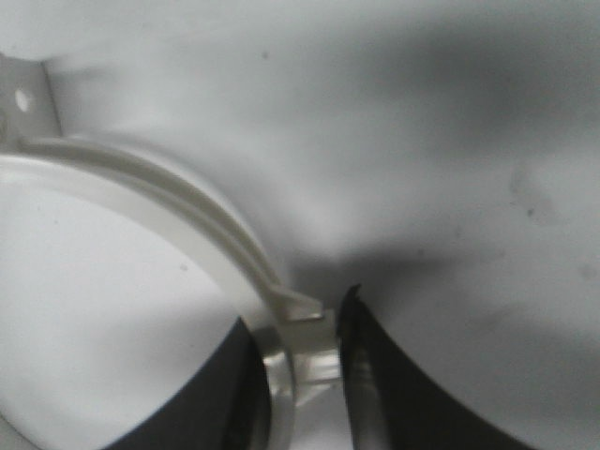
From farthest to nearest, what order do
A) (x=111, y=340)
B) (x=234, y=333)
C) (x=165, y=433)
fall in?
(x=111, y=340), (x=234, y=333), (x=165, y=433)

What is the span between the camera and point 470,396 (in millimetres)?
128

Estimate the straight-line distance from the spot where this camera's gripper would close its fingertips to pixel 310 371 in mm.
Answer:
8

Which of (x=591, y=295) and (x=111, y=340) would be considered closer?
(x=591, y=295)

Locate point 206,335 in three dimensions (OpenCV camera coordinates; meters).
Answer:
(-0.027, 0.036, 0.137)

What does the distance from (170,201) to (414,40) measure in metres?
0.073

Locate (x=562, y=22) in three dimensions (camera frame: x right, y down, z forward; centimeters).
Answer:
(6.2, -4.5, 10.8)

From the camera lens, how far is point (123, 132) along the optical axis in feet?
0.428

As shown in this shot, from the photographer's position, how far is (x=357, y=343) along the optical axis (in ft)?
0.312

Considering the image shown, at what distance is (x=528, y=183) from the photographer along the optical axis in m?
0.115

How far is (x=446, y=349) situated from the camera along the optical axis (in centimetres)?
12.7

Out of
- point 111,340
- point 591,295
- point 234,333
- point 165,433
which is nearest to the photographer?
point 165,433

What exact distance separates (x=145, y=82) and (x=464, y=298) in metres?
0.104

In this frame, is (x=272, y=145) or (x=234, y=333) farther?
(x=272, y=145)

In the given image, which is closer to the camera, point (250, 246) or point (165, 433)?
point (165, 433)

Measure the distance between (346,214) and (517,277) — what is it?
0.047 meters

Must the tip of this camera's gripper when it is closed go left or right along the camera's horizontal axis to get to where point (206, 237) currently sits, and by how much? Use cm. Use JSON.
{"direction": "left", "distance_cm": 2.5}

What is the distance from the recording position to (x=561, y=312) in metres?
0.120

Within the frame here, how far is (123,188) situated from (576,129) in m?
0.109

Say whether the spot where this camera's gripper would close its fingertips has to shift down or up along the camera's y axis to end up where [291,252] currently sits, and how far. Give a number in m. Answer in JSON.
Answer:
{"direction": "up", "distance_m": 0.021}

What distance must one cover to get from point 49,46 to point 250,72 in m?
0.058

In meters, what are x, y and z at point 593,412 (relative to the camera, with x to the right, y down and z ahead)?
(0.079, 0.053, 0.123)

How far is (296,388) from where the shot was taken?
120 mm

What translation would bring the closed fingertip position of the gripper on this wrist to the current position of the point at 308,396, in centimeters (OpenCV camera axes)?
(0.0, 1.6, 0.7)

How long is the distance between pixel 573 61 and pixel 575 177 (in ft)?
0.090

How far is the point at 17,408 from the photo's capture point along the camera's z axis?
0.150m

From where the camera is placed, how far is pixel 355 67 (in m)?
0.117
